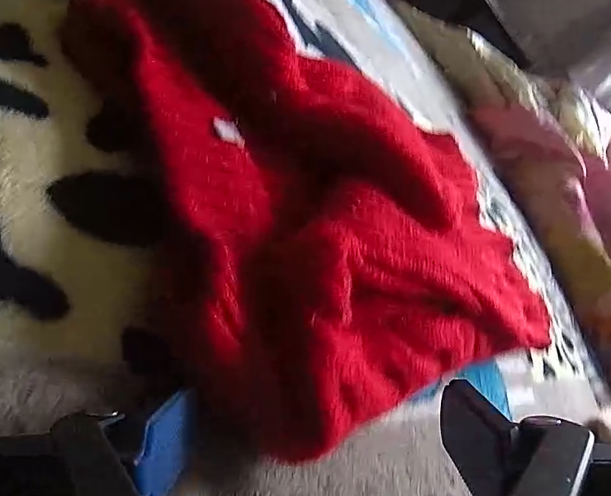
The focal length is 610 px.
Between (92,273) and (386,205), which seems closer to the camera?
(92,273)

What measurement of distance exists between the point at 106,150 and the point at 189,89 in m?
0.038

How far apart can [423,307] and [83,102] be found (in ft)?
0.463

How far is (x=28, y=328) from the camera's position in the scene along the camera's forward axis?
12.8 centimetres

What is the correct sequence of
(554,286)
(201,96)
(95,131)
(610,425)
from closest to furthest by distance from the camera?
(95,131) < (201,96) < (610,425) < (554,286)

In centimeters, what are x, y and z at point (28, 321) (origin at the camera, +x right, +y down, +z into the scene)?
(-6.3, 1.7, 12.9)

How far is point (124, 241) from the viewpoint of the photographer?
6.51 inches

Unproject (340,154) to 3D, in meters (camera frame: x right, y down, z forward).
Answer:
(0.013, -0.035, 0.231)

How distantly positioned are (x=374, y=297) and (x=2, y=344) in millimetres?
127

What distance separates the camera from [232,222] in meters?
0.180

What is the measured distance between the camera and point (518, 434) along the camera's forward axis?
9.6 centimetres

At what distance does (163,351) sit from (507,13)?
234.9cm

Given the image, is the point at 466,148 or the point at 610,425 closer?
the point at 610,425

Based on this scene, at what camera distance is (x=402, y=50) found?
0.826 m

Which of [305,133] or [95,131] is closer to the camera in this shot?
[95,131]

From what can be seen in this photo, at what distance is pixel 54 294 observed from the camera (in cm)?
13.8

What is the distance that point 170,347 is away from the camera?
0.510 feet

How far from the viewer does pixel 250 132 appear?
0.219 metres

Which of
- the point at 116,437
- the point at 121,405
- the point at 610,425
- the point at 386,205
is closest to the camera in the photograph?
the point at 116,437

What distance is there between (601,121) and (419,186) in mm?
1259

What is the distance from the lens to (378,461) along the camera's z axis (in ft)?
0.671

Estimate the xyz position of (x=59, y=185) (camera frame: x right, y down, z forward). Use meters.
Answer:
(-0.067, -0.017, 0.157)

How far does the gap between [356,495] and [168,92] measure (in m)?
0.142
